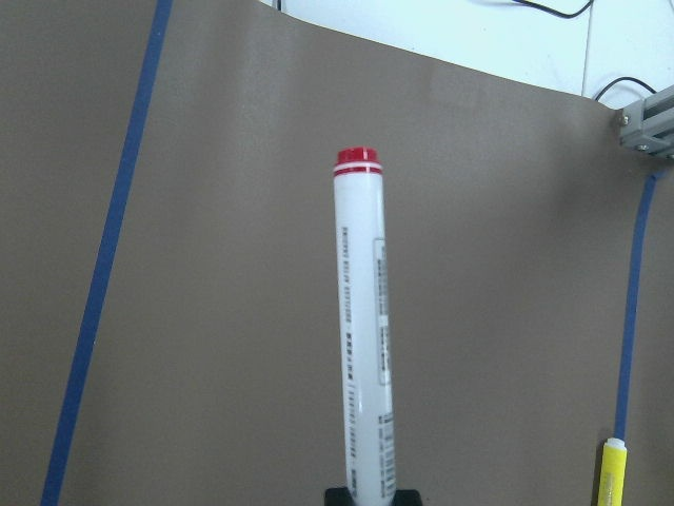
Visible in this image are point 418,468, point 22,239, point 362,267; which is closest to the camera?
point 362,267

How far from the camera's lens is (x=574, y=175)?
391 millimetres

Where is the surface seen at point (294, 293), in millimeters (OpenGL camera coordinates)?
(-29, -27, -337)

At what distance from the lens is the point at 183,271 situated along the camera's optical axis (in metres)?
0.32

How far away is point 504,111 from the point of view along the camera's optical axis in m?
0.38

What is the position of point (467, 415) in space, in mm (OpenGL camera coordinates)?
(95, -118, -358)

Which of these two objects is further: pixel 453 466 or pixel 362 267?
pixel 453 466

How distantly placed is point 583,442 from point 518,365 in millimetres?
81

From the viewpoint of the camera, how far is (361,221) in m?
0.14

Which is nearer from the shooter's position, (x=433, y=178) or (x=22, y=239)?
(x=22, y=239)

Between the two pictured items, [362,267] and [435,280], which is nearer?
[362,267]

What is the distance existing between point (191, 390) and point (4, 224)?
0.511ft

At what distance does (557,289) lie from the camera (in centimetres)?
38.1

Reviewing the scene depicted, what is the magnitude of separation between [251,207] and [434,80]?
17.1 centimetres

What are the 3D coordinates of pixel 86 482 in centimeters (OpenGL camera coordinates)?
(-15.4, -14.0, -30.0)

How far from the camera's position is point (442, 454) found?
0.35 m

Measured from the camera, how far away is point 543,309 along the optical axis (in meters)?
0.38

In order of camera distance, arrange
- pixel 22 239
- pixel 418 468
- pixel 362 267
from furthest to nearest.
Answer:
pixel 418 468 > pixel 22 239 > pixel 362 267

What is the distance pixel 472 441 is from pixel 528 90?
0.900 ft

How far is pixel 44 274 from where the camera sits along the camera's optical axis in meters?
0.30

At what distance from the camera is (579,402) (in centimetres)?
37.7

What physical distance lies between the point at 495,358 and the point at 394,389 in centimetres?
8.2

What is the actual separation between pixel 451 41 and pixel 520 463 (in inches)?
14.77
